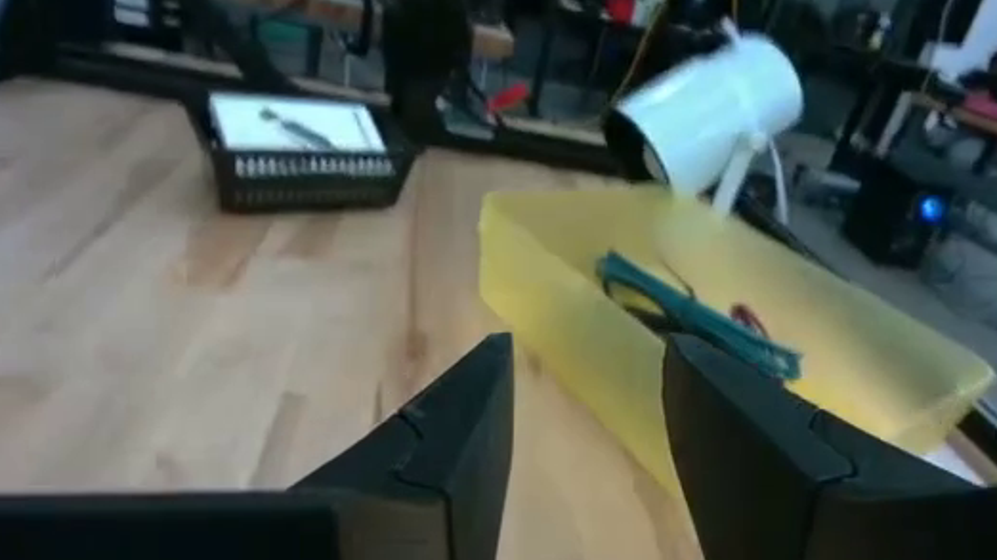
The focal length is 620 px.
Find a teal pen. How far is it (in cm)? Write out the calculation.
Position in the image: (694, 314)
Edges: (596, 263), (799, 376)
Size in pixels = √((799 − 596)² + (376 − 263)²) = 232 px
Real size ≈ 16.1 cm
Distance from the camera = focal length × real size ÷ size in pixels = 620 × 16.1 ÷ 232 = 43.0 cm
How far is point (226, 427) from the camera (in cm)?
26.3
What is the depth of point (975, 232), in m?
3.19
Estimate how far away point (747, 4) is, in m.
4.29
